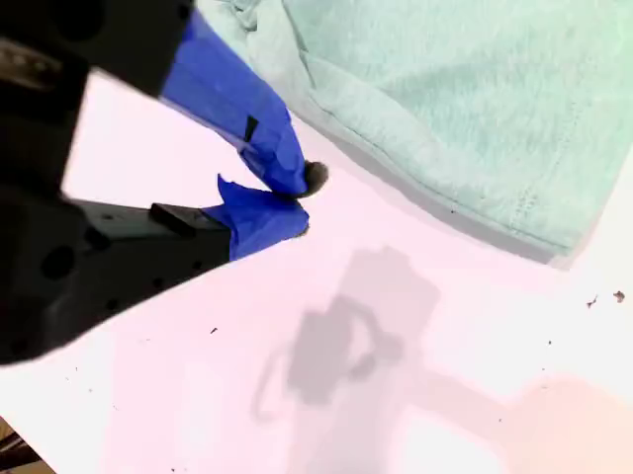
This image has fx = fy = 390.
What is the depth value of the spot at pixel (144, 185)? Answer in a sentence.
The image puts the spot at pixel (144, 185) at a depth of 23.9cm.
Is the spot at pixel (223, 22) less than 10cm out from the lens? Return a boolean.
false
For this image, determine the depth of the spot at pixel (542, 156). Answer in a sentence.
Judging by eye, the spot at pixel (542, 156) is 14.1cm from the camera.
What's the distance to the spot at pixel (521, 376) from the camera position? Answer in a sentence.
The depth of the spot at pixel (521, 376) is 14.6cm.
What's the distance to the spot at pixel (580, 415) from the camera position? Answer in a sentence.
Relative to the camera, the spot at pixel (580, 415) sits at a depth of 13.7cm.
